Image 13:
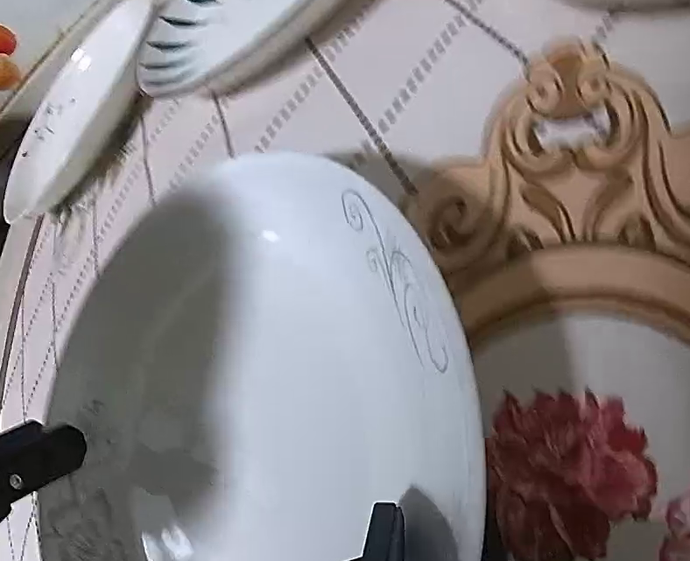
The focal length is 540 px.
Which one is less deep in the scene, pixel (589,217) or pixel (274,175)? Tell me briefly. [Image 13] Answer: Pixel (589,217) is closer.
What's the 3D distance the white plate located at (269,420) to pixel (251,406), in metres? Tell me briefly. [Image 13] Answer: 0.010 m or so.
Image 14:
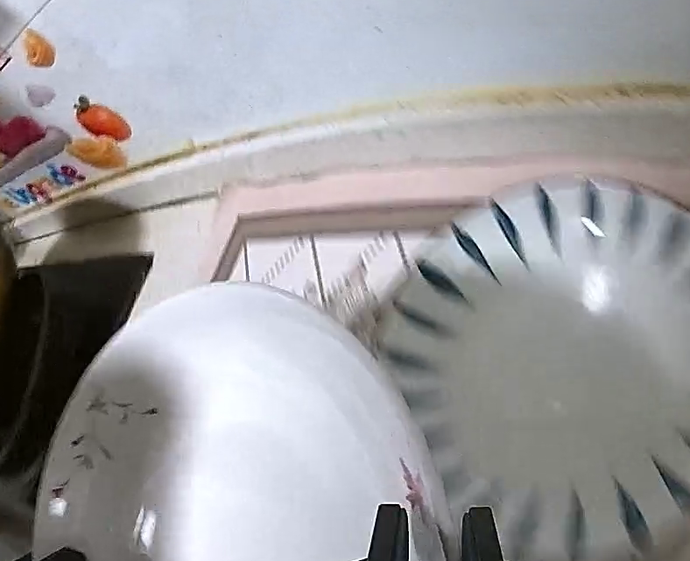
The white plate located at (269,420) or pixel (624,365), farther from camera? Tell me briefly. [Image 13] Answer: Probably the white plate located at (269,420).
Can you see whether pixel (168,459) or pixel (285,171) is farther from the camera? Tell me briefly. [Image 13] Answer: I'd go with pixel (168,459).
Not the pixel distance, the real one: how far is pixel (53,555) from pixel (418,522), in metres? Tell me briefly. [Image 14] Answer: Somewhere around 0.169 m.
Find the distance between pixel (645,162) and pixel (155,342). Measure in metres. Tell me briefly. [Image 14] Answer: ~0.255 m
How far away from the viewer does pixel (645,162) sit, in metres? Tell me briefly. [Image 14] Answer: Pixel (645,162) sits about 0.257 m away.
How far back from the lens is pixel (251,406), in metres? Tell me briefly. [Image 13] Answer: That's 0.175 m.
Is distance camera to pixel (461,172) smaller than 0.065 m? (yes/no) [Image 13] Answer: No
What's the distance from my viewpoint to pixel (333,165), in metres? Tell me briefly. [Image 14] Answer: Close to 0.378 m.
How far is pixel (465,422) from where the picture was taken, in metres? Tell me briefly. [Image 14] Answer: The camera is 0.247 m from pixel (465,422).
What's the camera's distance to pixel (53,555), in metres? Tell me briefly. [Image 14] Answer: Maybe 0.184 m.
